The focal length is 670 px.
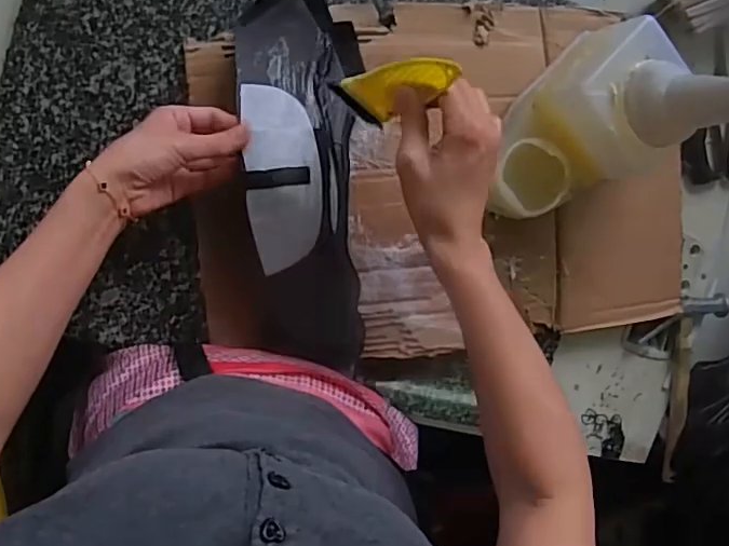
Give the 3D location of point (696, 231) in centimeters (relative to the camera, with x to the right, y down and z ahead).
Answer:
(36.4, -4.2, 65.9)

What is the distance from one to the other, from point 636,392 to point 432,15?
44.7 centimetres

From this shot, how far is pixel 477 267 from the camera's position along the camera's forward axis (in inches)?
17.74

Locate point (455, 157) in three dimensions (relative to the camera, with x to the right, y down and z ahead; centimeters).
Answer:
(6.2, -7.6, 43.9)

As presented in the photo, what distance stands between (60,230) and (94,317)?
0.164 m

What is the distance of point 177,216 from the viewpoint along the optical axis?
1.792 ft

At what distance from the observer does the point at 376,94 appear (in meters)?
0.482

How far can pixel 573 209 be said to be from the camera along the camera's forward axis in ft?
2.000

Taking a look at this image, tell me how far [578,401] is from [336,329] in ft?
0.941

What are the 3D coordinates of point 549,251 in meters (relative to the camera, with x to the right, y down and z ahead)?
(0.178, -0.020, 0.618)

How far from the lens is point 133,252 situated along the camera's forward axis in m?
0.544

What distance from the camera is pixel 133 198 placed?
0.446 metres

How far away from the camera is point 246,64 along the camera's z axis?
1.631 ft

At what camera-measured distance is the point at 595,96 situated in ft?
1.614

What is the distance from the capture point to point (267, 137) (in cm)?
48.3
